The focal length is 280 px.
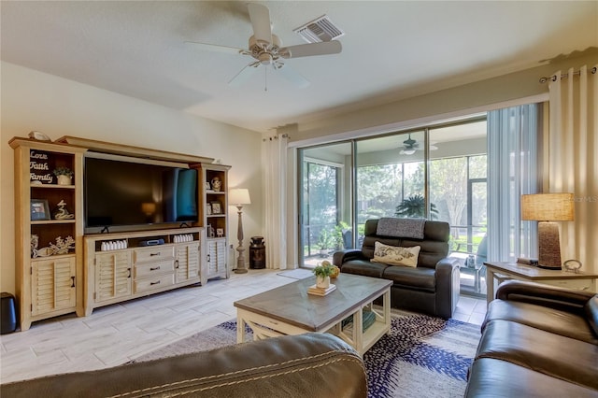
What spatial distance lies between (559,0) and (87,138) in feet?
15.8

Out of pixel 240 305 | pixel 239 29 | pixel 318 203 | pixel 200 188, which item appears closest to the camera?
pixel 240 305

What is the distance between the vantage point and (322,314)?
189 cm

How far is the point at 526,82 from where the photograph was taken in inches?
126

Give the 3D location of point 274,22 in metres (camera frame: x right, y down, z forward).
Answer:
(-0.21, -1.50, 2.41)

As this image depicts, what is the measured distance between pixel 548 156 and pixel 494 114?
0.73 metres

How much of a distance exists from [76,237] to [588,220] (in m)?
5.38

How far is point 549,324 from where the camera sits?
165 centimetres

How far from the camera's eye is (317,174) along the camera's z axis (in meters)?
5.43

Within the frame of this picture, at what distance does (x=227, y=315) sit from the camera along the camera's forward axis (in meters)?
3.12

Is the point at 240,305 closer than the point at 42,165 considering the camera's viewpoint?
Yes

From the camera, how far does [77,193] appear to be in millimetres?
3129

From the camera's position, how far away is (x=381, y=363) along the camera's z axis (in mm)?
2123

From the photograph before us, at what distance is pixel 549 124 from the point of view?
9.97 ft

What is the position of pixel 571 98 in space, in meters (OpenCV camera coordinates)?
(2.79, -1.03, 2.90)

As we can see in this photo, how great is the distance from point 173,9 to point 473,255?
4310 mm

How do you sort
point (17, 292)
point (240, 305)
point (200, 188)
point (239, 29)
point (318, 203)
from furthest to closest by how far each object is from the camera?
point (318, 203), point (200, 188), point (17, 292), point (239, 29), point (240, 305)

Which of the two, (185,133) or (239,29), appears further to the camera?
(185,133)

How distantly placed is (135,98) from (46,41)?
1.37 metres

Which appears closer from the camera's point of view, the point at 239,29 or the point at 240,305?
the point at 240,305

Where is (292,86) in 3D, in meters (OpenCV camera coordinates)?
(-0.08, -1.46, 3.67)

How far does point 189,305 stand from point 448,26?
13.0ft

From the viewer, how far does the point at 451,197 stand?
3.94 m
